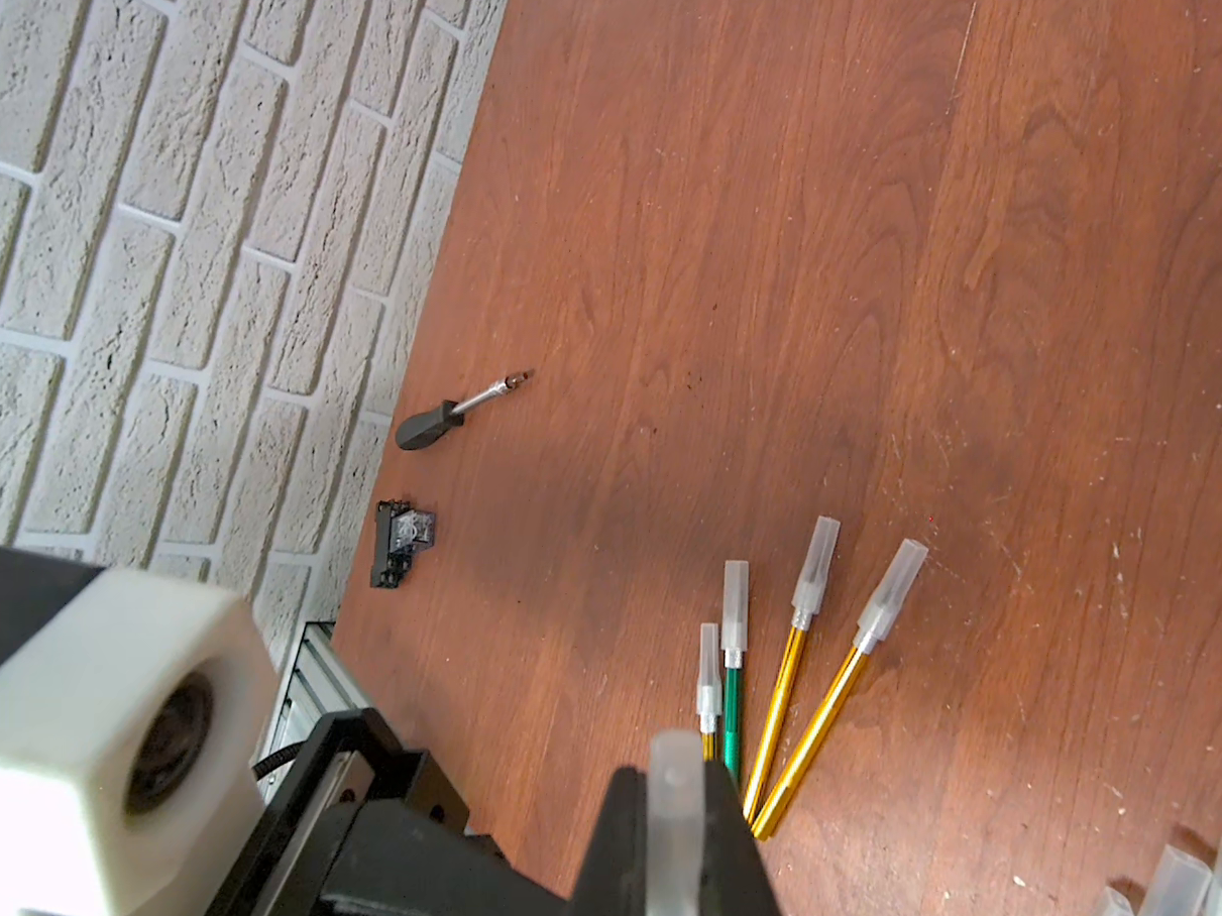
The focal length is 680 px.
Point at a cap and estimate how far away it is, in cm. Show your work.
Pixel: (885, 604)
Opposite edges: (859, 651), (920, 543)
Size in the image = √((920 − 859)² + (651 − 543)²) = 124 px
True size ≈ 4.9 cm
Distance from the camera = focal length × true size ÷ size in the image = 680 × 4.9 ÷ 124 = 26.9 cm
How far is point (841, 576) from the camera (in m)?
0.301
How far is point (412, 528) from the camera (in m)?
0.558
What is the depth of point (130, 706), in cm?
9.4
